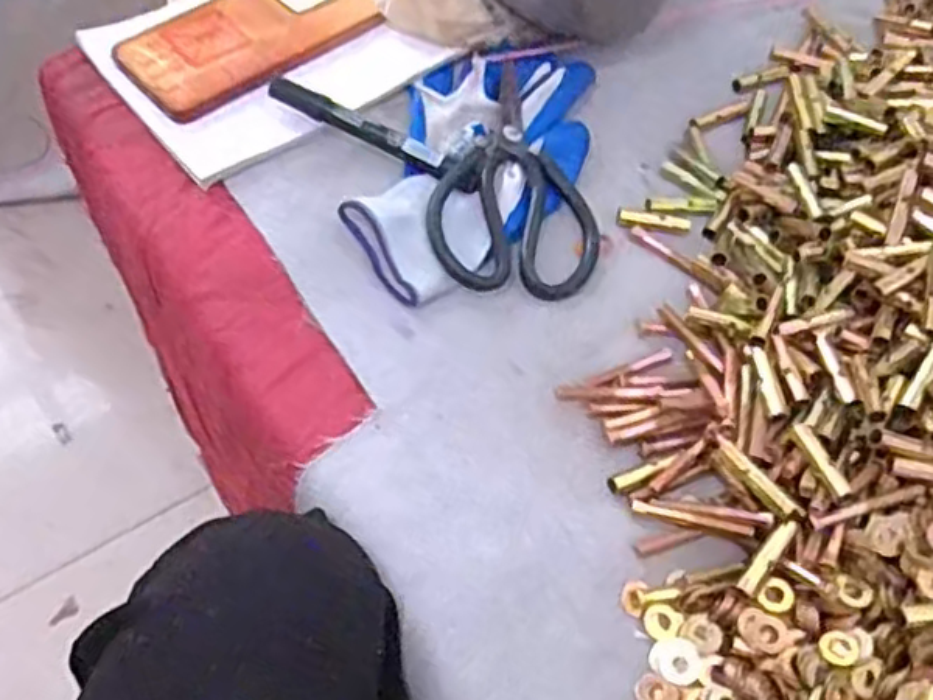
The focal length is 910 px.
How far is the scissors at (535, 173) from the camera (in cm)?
54.4
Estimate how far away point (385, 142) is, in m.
0.537
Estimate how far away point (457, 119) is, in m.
0.535
